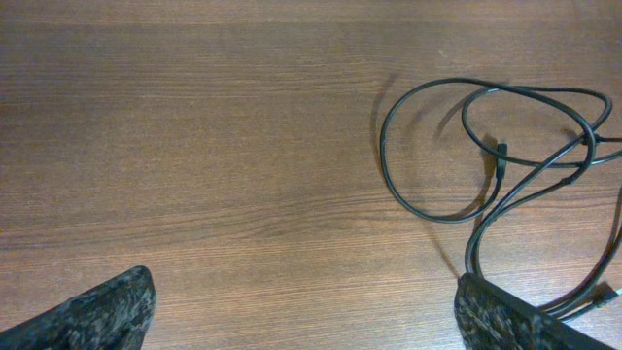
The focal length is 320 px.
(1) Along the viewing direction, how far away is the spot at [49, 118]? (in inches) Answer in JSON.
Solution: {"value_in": 14.1}
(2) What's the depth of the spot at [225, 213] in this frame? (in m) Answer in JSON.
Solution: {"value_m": 0.355}
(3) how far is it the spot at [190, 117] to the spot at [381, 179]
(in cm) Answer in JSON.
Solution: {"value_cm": 24.0}
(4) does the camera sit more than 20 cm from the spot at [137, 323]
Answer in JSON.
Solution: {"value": false}
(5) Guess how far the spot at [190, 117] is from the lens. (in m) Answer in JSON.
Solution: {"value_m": 0.376}
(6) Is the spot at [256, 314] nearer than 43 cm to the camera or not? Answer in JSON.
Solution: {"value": true}
